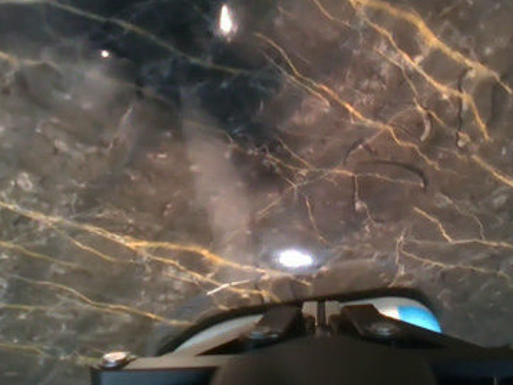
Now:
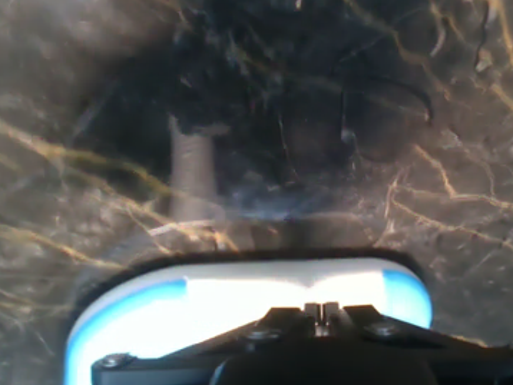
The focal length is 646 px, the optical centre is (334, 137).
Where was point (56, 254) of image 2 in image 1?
[141, 319]
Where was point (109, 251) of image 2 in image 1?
[181, 312]
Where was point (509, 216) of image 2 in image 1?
[499, 252]
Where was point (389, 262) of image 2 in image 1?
[402, 299]
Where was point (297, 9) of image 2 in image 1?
[314, 122]
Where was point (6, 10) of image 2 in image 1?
[106, 154]
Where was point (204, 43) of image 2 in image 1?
[247, 155]
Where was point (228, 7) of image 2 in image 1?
[264, 129]
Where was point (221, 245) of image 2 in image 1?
[266, 299]
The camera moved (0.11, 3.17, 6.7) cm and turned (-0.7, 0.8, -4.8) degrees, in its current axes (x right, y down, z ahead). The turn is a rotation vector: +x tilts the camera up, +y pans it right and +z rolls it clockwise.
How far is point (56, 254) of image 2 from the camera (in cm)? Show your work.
Match in image 1: (141, 319)
Lens distortion: small
Without the rotation = (141, 319) rotated by (0.7, -0.8, 4.8) degrees = (118, 294)
Disparity in x = 118 - 56 = 62 px
Pixels from centre = 118 - 334 = -216 px
Depth = (focal length · move right - pixels from centre · move ahead) / disparity = (646 · 0.11 - (-216) · 6.7) / 62 = (71.06 - (-1447.2)) / 62 = 1518.26 / 62 = 24.5 cm
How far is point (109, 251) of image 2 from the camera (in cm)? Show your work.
Match in image 1: (181, 312)
Lens distortion: small
Without the rotation = (181, 312) rotated by (0.7, -0.8, 4.8) degrees = (158, 290)
Disparity in x = 158 - 109 = 49 px
Pixels from centre = 158 - 334 = -176 px
Depth = (focal length · move right - pixels from centre · move ahead) / disparity = (646 · 0.11 - (-176) · 6.7) / 49 = (71.06 - (-1179.2)) / 49 = 1250.26 / 49 = 25.5 cm
